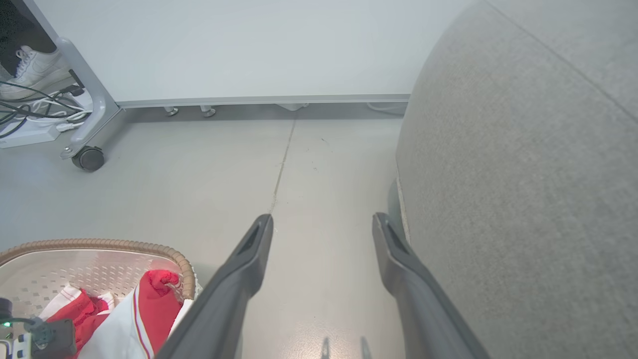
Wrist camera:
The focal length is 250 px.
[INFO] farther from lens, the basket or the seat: The basket
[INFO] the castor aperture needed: 60 mm
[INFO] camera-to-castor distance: 559 mm
